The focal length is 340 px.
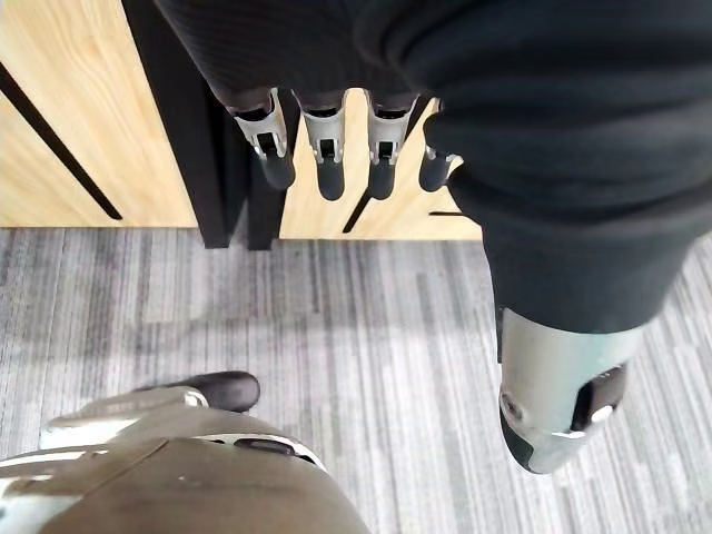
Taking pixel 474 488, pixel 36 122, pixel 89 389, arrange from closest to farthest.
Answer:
pixel 36 122
pixel 89 389
pixel 474 488

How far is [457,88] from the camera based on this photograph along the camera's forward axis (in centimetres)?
6.2

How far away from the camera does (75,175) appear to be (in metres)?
0.426

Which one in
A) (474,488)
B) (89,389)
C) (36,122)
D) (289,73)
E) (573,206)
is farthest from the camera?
(474,488)

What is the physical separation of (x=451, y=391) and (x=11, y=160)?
80.1 centimetres

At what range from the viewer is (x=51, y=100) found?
313 millimetres

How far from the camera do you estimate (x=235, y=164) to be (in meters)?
0.438

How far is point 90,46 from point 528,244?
0.370 m

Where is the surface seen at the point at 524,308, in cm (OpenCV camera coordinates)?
(3.8, 0.8, 8.1)

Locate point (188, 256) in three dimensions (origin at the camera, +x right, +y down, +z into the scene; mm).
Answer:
(-351, -42, 671)

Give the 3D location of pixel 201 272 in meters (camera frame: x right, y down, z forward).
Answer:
(-0.325, -0.011, 0.670)

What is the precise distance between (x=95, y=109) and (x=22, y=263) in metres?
0.451

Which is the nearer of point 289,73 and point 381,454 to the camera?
point 289,73

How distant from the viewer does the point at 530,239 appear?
0.068 metres

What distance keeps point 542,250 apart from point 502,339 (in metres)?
0.036

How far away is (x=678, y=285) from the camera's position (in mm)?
1075

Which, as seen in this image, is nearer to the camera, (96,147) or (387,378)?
(96,147)

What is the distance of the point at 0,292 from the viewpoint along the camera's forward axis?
0.571 m

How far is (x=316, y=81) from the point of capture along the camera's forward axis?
0.085 m

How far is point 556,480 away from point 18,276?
1.148 m

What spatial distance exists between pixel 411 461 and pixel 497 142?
74.0 cm

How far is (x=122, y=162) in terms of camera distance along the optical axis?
414mm

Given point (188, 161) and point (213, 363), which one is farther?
point (213, 363)
